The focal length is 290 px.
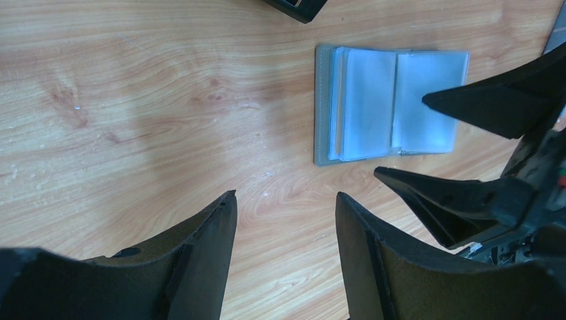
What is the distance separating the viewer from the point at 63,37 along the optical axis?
16.8 cm

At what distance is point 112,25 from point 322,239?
0.241 meters

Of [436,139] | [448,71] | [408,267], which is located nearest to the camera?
[408,267]

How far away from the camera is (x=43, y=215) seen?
0.598 feet

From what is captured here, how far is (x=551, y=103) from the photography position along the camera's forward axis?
0.609 feet

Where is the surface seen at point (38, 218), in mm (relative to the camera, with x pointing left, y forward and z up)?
(159, 181, -35)

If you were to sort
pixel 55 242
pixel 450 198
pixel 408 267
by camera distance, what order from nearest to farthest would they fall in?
pixel 408 267 → pixel 450 198 → pixel 55 242

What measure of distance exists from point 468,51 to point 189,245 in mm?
363

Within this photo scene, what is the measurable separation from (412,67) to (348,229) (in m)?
0.204

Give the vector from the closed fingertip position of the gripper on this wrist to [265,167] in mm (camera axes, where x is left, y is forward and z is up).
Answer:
(17, 93, 14)

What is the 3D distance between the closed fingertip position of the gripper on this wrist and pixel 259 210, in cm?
10.5

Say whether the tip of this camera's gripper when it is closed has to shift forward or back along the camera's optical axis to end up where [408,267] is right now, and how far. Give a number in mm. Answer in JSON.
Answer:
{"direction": "back", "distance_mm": 88}

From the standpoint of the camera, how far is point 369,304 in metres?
0.087

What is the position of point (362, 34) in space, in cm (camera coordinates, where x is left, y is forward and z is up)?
(-6.6, 25.6, 11.5)

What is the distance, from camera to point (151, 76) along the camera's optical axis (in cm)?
19.2

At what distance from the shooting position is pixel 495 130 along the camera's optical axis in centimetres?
23.2

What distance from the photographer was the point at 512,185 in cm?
13.1

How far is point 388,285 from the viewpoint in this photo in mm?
72

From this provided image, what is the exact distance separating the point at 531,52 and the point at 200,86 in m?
0.422

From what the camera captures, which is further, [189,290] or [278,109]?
[278,109]

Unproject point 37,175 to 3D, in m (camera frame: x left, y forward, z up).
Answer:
(0.155, 0.177, -0.008)

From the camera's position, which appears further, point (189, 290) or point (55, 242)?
point (55, 242)

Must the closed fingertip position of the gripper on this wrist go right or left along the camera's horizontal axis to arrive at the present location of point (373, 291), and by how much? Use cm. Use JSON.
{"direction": "right", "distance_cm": 2.6}

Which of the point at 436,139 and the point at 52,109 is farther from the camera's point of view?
the point at 436,139

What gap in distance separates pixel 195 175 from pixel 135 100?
6.7cm

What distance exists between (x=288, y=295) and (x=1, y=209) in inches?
9.02

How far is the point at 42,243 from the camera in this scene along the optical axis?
0.608 feet
